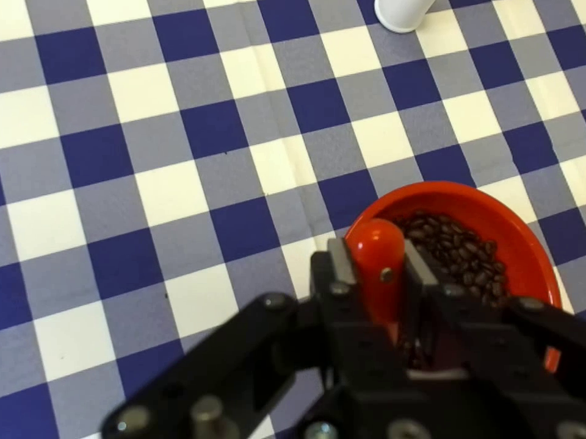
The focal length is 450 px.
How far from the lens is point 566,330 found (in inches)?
4.40

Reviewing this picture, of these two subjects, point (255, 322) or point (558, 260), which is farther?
point (558, 260)

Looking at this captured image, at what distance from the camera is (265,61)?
362 mm

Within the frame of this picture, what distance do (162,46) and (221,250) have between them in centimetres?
16.7

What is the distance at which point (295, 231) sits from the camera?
1.116 ft

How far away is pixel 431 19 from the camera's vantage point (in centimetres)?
40.3

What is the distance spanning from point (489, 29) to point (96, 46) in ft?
1.12

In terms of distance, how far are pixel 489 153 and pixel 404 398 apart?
35.5cm

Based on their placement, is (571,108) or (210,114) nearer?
(210,114)

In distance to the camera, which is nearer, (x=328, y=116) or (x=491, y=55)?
(x=328, y=116)

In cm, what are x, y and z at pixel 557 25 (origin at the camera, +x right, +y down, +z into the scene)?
(25.2, -18.5, 43.3)

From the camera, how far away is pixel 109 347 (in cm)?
29.9

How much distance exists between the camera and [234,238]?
0.33 m

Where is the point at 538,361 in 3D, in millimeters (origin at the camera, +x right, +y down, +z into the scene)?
(51, 30, 95)

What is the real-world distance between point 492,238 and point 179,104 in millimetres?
255

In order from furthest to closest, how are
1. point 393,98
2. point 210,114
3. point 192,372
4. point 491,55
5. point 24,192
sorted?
point 491,55 → point 393,98 → point 210,114 → point 24,192 → point 192,372

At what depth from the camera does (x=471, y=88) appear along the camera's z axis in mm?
399

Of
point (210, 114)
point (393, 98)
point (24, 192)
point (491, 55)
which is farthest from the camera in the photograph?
point (491, 55)

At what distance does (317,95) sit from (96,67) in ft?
0.56

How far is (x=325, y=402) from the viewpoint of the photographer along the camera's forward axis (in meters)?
0.09

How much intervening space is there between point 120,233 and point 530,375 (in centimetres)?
28.1

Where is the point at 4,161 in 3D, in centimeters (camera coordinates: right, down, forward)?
(-20.0, -4.0, 30.7)

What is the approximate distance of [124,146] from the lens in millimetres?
326
